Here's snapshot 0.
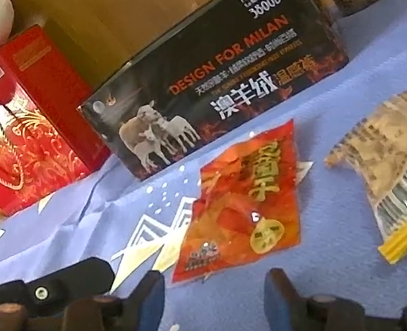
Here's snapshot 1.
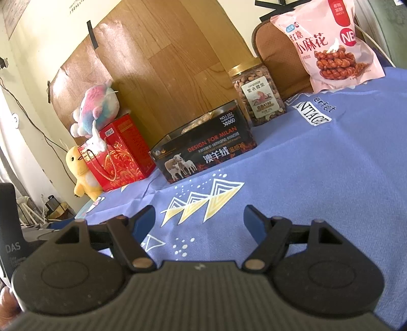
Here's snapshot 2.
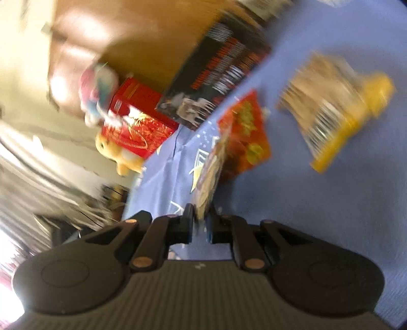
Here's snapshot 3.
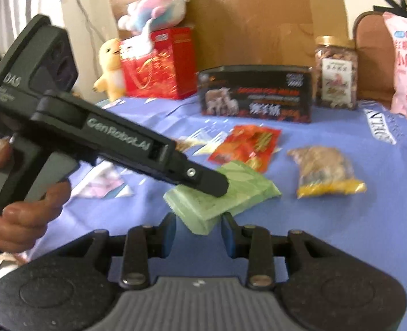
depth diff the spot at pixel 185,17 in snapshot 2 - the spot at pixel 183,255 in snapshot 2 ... 15.9 cm.
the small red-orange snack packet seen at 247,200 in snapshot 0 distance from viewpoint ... 21.3 cm.
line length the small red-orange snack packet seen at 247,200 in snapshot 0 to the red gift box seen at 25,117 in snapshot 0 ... 38.5 cm.
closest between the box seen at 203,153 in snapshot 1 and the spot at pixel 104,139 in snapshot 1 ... The box seen at 203,153 in snapshot 1.
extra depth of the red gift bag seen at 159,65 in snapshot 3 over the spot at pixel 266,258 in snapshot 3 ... 44.4 cm.
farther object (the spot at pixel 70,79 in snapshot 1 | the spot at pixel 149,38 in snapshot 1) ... The spot at pixel 70,79 in snapshot 1.
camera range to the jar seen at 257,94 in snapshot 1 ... 40.6 cm.
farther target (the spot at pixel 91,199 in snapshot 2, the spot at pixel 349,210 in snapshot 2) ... The spot at pixel 91,199 in snapshot 2.
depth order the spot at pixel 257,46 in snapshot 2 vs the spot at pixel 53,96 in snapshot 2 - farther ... The spot at pixel 53,96 in snapshot 2.
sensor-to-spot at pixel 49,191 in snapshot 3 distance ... 12.7 cm.
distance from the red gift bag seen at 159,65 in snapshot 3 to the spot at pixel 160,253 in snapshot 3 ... 52.8 cm.
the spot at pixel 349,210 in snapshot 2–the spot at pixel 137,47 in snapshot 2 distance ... 55.9 cm.
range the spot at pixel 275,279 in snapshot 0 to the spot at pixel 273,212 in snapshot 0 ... 8.5 cm.
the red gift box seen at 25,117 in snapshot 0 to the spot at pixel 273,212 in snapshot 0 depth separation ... 30.4 cm.
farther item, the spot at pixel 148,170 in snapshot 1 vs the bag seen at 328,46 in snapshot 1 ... The spot at pixel 148,170 in snapshot 1.
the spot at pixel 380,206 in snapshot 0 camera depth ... 13.3 cm.
